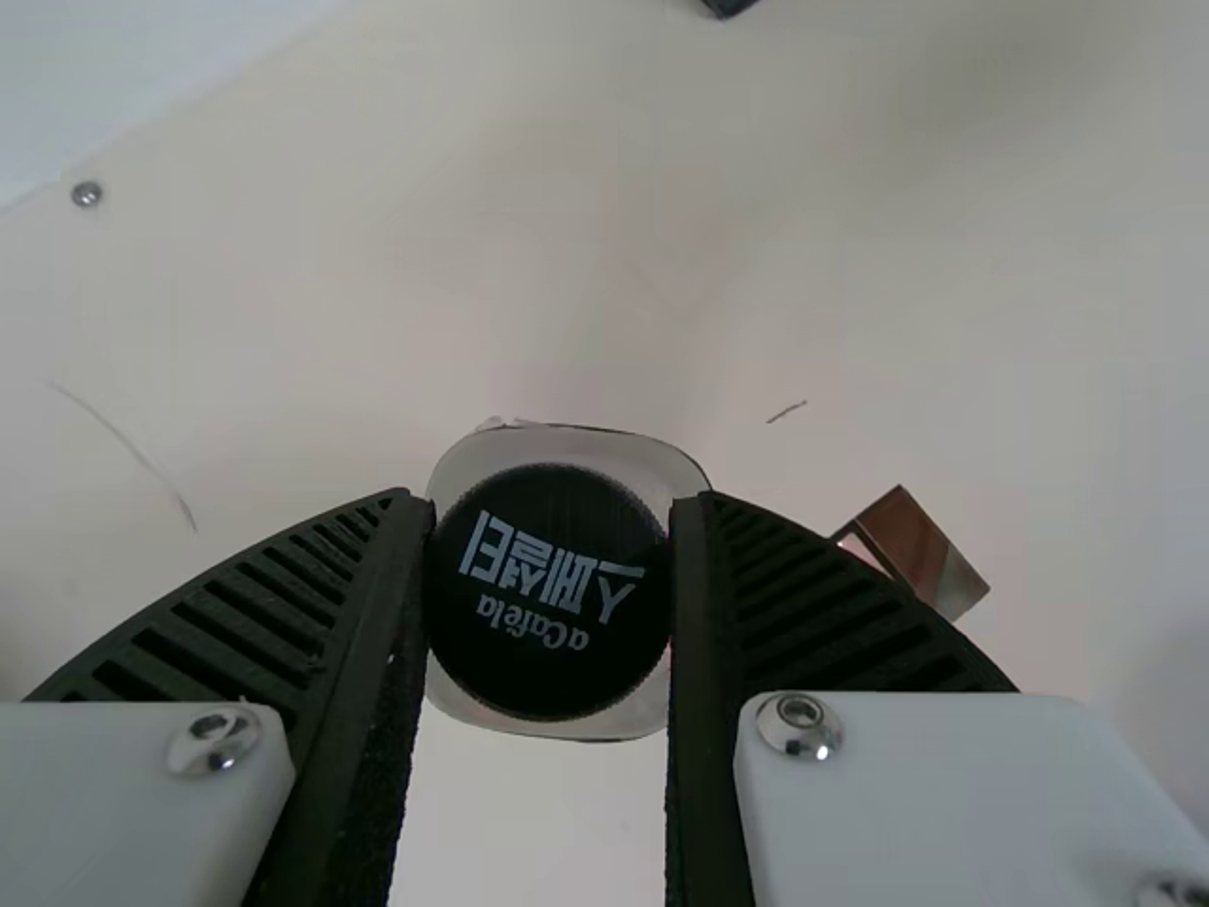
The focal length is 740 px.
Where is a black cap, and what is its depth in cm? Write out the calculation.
Pixel: (548, 594)
Edges: (546, 465), (546, 718)
Span in pixels = 718 - 465 = 253 px
Actual span ~ 3.8 cm
Distance = focal length * actual span / span in pixels = 740 * 3.8 / 253 = 11.1 cm
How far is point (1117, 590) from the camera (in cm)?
32.1
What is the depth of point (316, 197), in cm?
36.4
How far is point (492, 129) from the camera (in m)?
0.373
